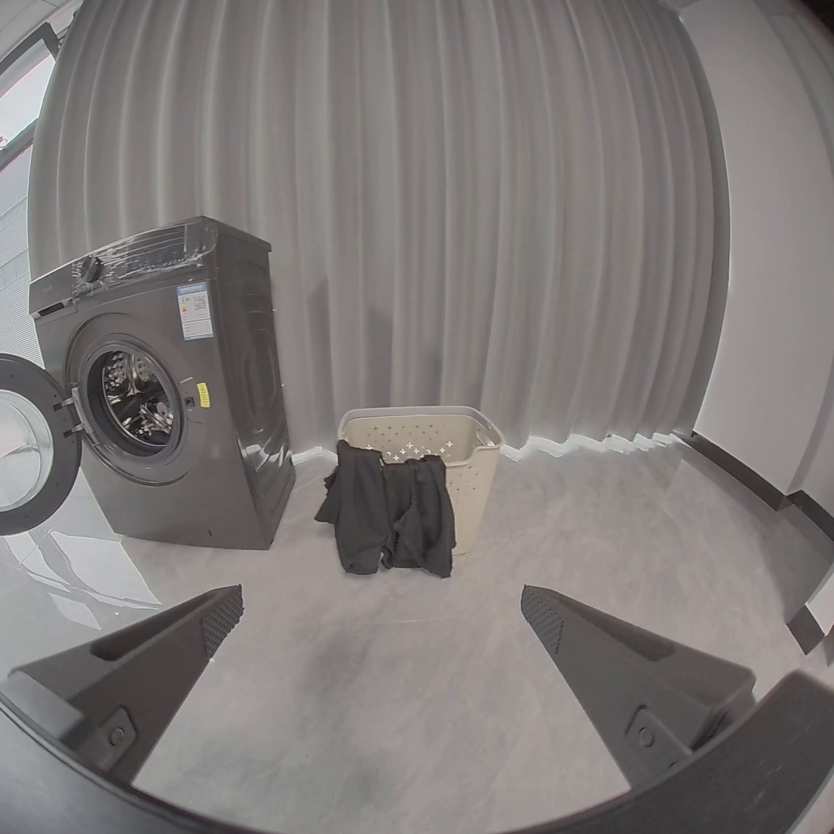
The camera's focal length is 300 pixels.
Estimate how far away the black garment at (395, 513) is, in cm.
67.1
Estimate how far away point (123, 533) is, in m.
0.800
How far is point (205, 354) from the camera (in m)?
0.549
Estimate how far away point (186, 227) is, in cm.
43.5
